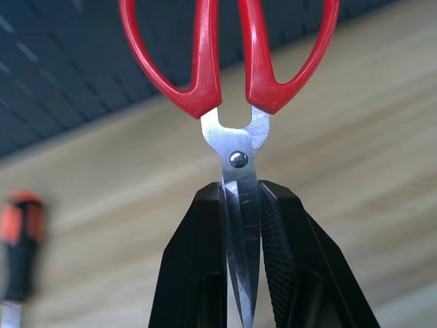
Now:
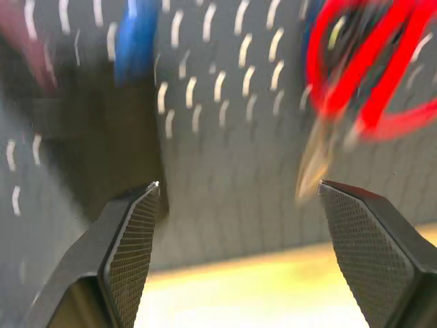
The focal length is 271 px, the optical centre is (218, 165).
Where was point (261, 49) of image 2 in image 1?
out of view
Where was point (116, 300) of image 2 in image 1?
on the gripper
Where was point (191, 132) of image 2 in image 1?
out of view
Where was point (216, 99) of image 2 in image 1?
out of view
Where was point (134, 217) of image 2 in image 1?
on the gripper
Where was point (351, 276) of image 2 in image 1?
on the gripper
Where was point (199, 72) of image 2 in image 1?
out of view
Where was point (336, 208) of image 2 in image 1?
on the gripper
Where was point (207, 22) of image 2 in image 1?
out of view
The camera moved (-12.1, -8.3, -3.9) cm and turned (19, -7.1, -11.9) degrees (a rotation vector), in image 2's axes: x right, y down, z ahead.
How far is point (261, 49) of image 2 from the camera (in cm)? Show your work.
In image 1: out of view, so can't triangulate
Depth ≈ 18.7 cm
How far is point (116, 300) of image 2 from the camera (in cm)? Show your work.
In image 1: it moves with the camera, so can't triangulate
Depth ≈ 6.2 cm
